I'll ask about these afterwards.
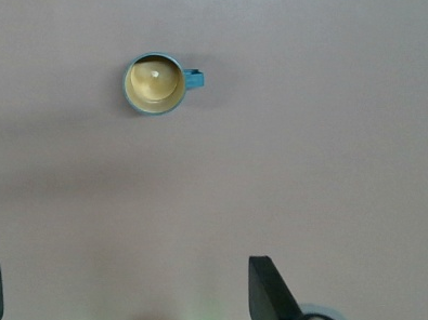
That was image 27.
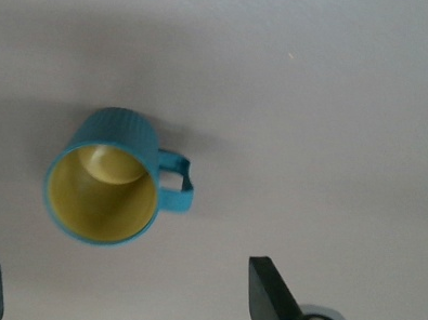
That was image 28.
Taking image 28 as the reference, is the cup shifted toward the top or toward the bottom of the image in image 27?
toward the top

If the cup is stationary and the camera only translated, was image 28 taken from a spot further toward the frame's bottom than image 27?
no

